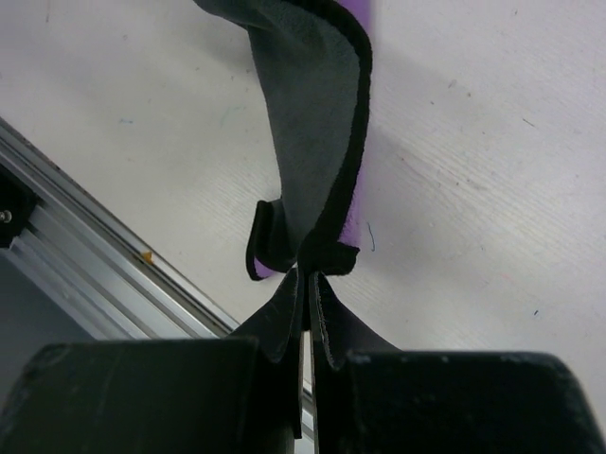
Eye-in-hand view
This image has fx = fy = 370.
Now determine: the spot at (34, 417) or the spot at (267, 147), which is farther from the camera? The spot at (267, 147)
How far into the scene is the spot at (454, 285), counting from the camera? Around 290 millimetres
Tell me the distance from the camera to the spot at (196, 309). Around 348 millimetres
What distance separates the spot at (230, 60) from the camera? Around 328 millimetres
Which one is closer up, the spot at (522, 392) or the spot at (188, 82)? The spot at (522, 392)
